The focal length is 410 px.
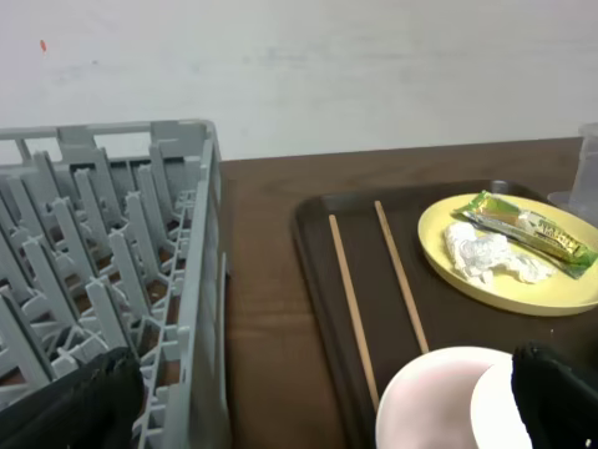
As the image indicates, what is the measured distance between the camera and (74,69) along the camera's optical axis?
0.531m

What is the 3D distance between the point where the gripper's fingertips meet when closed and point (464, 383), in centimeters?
17.4

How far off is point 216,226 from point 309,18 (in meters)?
0.342

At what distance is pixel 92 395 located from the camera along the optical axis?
80 mm

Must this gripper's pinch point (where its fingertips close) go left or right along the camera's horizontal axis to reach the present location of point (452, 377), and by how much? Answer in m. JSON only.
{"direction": "right", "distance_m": 0.087}

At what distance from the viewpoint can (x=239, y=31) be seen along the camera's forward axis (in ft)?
1.737

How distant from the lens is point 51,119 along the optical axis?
1.836 ft

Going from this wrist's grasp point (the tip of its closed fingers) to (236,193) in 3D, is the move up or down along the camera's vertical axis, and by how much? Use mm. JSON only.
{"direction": "up", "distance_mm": 72}

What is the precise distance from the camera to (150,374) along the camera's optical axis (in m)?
0.268

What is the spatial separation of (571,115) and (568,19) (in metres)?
0.154

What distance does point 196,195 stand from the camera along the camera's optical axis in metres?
0.290

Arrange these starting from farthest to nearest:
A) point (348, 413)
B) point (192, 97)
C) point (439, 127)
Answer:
point (439, 127) → point (192, 97) → point (348, 413)

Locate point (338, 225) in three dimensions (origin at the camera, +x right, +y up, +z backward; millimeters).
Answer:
(44, -1, -445)

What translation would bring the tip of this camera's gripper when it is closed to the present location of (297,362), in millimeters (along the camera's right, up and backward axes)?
(-6, -65, -197)

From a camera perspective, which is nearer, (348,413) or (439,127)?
(348,413)

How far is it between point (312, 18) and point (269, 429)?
1.597 ft

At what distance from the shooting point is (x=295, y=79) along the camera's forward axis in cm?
56.7

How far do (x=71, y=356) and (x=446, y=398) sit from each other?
234 mm

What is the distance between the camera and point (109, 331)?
10.19 inches

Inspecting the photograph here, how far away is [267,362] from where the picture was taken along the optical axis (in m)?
0.293

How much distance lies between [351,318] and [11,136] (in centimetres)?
40.6

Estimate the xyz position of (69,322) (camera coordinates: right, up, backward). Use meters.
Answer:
(-0.176, -0.075, -0.320)

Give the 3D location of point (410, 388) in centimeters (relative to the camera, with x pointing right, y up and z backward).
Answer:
(6.5, -9.5, -23.0)

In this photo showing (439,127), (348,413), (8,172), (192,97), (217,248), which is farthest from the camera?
(439,127)

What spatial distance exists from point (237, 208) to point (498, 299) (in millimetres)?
298

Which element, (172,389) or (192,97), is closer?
(172,389)

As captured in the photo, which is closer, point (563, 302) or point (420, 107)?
point (563, 302)
